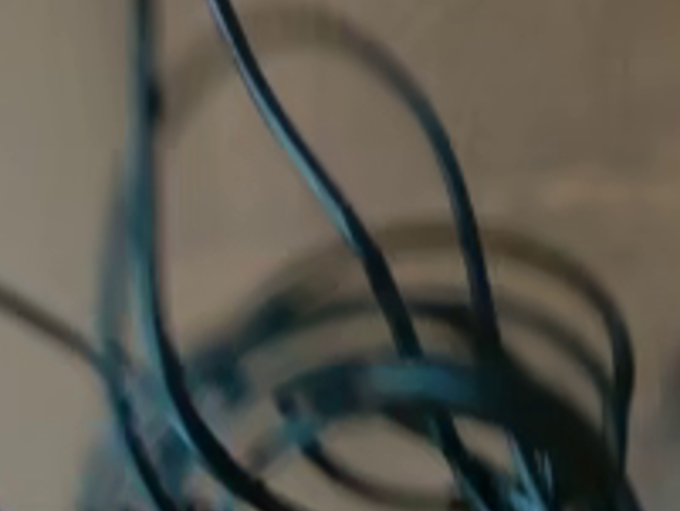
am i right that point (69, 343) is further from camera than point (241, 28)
yep
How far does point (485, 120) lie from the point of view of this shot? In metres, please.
0.37
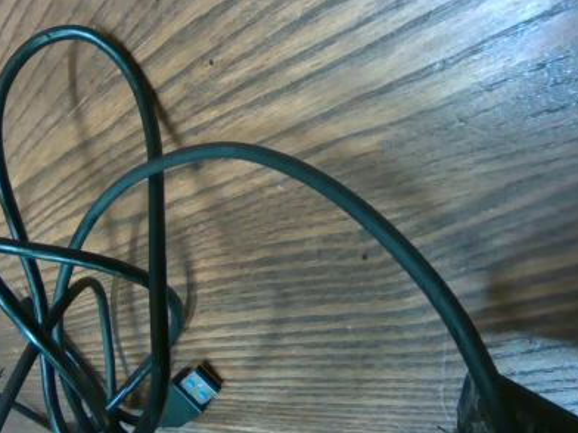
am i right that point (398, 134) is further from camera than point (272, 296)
nope
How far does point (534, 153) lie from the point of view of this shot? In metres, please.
0.10
